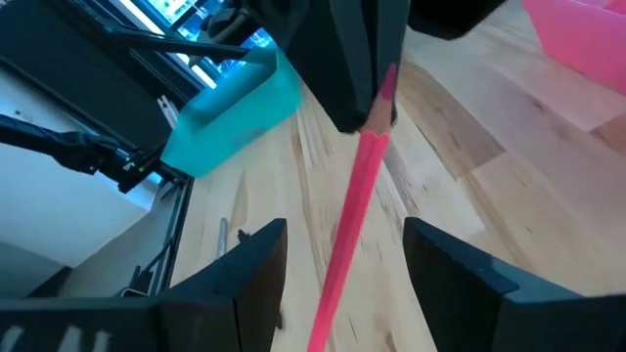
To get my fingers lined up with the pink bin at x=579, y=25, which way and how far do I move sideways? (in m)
right: 0.159

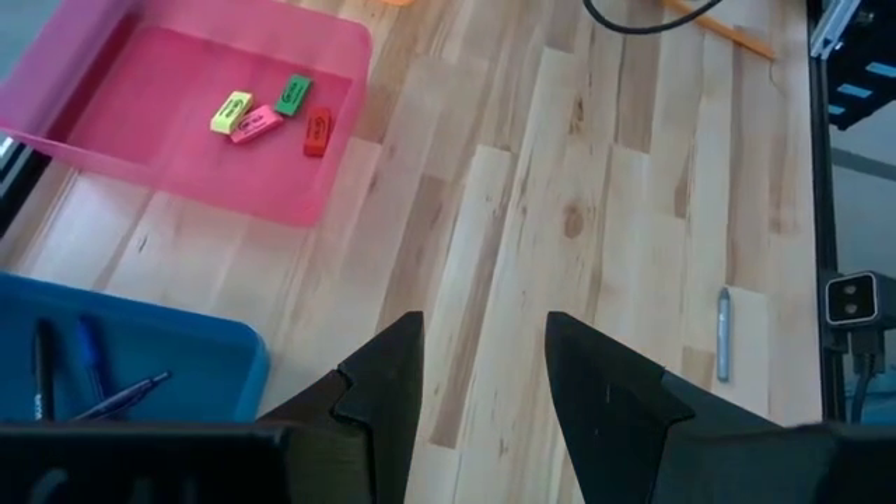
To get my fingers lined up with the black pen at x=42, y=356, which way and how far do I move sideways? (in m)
left: 0.321

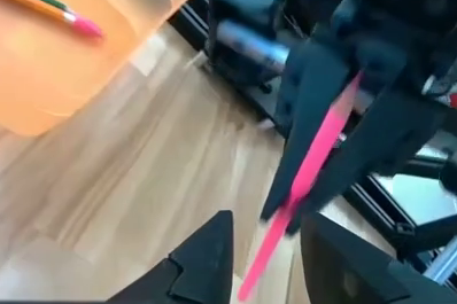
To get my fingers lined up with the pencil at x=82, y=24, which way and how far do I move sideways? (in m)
left: 0.139

